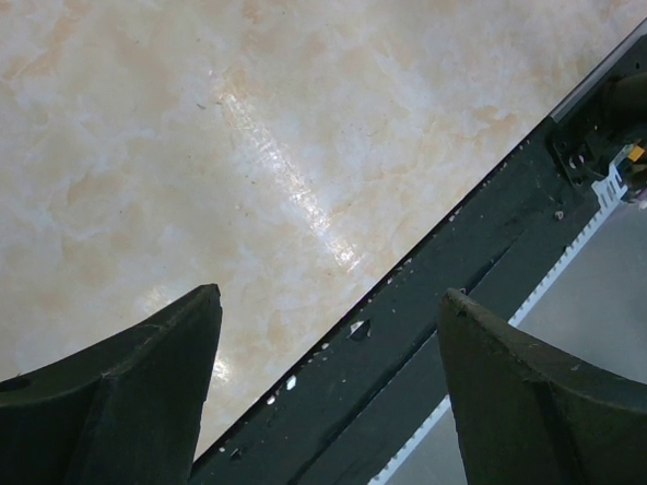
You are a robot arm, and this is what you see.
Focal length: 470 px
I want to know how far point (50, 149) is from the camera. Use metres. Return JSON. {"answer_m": 0.260}
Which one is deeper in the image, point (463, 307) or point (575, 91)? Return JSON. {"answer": "point (575, 91)"}
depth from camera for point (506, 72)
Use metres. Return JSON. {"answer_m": 0.409}
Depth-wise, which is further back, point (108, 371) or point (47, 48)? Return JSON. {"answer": "point (47, 48)"}
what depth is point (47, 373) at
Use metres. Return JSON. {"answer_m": 0.083}
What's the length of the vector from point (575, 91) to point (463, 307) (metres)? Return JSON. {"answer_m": 0.420}
